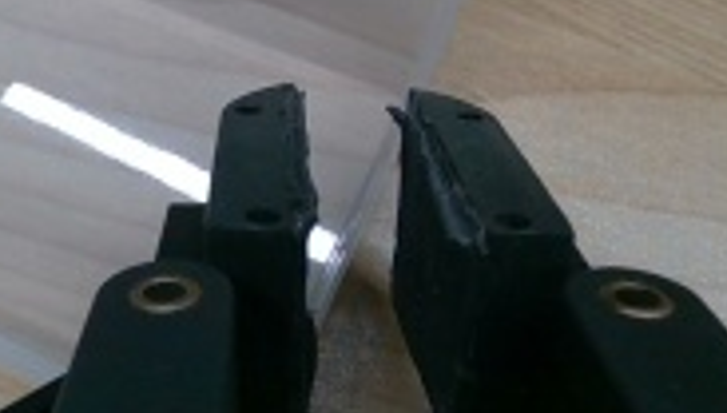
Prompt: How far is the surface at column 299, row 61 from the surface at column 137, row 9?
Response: 1.1 inches

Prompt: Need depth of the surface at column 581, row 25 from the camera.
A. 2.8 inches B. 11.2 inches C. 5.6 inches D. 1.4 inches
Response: C

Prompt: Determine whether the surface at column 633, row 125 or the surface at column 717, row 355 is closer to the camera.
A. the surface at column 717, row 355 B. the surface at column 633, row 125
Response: A

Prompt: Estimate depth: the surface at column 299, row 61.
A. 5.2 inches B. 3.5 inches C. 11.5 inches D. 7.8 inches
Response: A

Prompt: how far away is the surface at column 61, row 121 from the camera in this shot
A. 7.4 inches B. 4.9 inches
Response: B

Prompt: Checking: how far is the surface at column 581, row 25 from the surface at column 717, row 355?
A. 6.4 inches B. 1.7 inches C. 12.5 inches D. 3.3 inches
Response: D

